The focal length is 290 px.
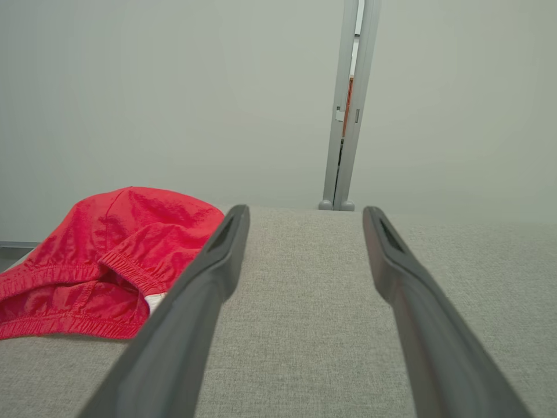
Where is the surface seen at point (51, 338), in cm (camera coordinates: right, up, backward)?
(-19.7, -11.3, -25.4)

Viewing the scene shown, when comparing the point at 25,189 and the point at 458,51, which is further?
the point at 25,189

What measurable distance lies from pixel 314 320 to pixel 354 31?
2.137ft

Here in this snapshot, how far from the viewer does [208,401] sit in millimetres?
210

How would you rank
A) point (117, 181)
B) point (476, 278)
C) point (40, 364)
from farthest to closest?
point (117, 181), point (476, 278), point (40, 364)

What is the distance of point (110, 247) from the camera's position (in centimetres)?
29.5

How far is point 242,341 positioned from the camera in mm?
250

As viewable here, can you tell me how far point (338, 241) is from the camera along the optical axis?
1.277 feet

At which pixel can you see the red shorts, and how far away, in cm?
(99, 266), 27.4 cm

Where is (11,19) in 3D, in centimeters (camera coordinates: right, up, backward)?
(-60.8, 43.0, -62.6)

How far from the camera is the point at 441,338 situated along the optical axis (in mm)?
59

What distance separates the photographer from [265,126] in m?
0.734

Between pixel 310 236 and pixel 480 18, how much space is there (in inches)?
26.98

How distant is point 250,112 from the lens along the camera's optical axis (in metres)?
0.719

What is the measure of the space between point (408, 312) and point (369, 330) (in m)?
0.215

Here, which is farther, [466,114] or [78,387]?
[466,114]

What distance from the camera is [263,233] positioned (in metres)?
0.404

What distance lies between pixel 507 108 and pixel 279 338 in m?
0.845
